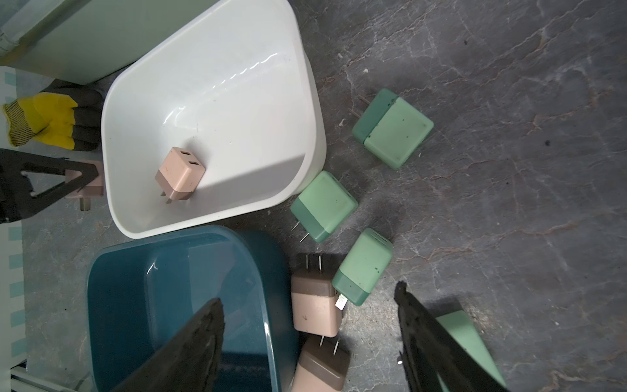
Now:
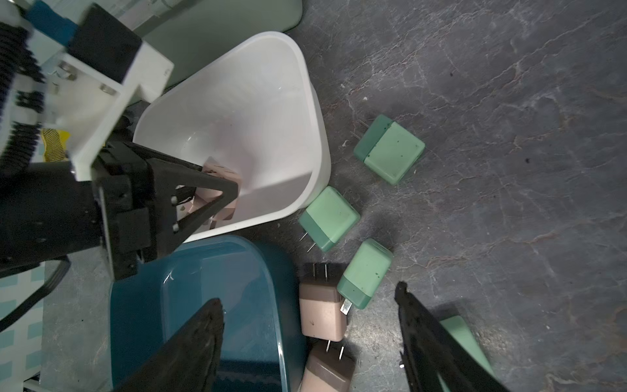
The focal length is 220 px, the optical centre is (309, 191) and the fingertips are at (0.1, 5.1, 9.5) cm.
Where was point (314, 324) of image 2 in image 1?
[307, 319]
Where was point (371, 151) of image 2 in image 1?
[372, 131]
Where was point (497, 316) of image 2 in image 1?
[503, 311]
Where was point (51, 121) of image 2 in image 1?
out of view
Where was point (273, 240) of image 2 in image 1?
[263, 228]
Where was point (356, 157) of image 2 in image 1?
[354, 138]
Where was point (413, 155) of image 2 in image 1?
[420, 136]
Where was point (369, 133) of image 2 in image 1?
[370, 110]
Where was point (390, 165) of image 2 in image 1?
[393, 147]
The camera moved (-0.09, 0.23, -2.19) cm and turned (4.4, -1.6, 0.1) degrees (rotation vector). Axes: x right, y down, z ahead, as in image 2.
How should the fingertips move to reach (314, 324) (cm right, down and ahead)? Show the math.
In image 1: (307, 319)
Lens distortion: small
Corrected for the turn = (307, 319) rotated by (-4.4, 1.6, -0.1) degrees = (313, 343)
Parallax in y = 343 - 324 = 19 px
Pixels from centre = 343 - 191 = 152 px
Depth = (focal length × move down - pixels from centre × move ahead) / parallax = (220 × 0.23 - 152 × (-2.19)) / 19 = (50.6 - (-332.88)) / 19 = 383.48 / 19 = 20.2 cm
Right of the camera ≈ 0.5 cm
Down from the camera ≈ 11.4 cm
From the fingertips = (right, down, depth) - fingertips = (0.5, 11.4, 20.2) - (0.1, 5.1, 9.5) = (0.4, 6.3, 10.7) cm
Is that point where the fingertips would close? no
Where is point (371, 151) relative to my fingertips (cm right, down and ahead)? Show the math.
In image 1: (372, 131)
Lens distortion: small
Corrected for the turn = (372, 131) rotated by (-4.4, 1.6, -0.1) degrees = (377, 148)
Parallax in x = 377 - 371 = 6 px, too small to triangulate
Depth ≈ 19.4 cm
Right of the camera ≈ 5.5 cm
Down from the camera ≈ -3.3 cm
From the fingertips = (right, down, depth) - fingertips = (5.5, -3.3, 19.4) - (0.1, 5.1, 9.5) = (5.4, -8.4, 9.9) cm
Is that point where the fingertips would close? no
